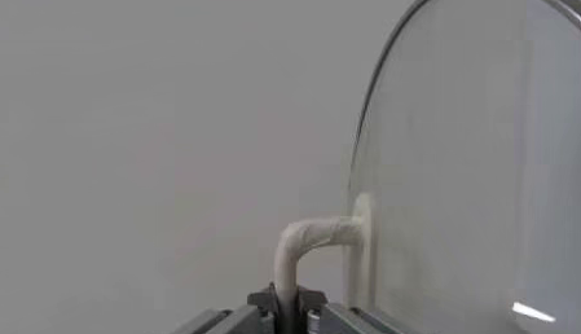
Query: Taking depth into account, what's the distance between point (140, 31) and point (228, 47)?
Options: 11.4 centimetres | 3.3 centimetres | 6.2 centimetres
Result: 11.4 centimetres
Query: I want to know how far point (140, 31) is from the camera.
Options: 53.7 centimetres | 93.3 centimetres | 30.9 centimetres
Result: 53.7 centimetres
Query: So is point (133, 73) further from the camera than 30 centimetres, would you say?
Options: No | Yes
Result: Yes
Query: Need depth of point (268, 251) from the camera.
Options: 92.2 centimetres | 55.5 centimetres | 20.1 centimetres | 33.4 centimetres
Result: 55.5 centimetres
Query: Tell me the distance from the viewpoint to point (274, 131).
Options: 54.7 centimetres | 80.3 centimetres
Result: 54.7 centimetres
Query: Is point (331, 106) more than 80 centimetres from where the picture was taken?
Options: Yes | No
Result: No
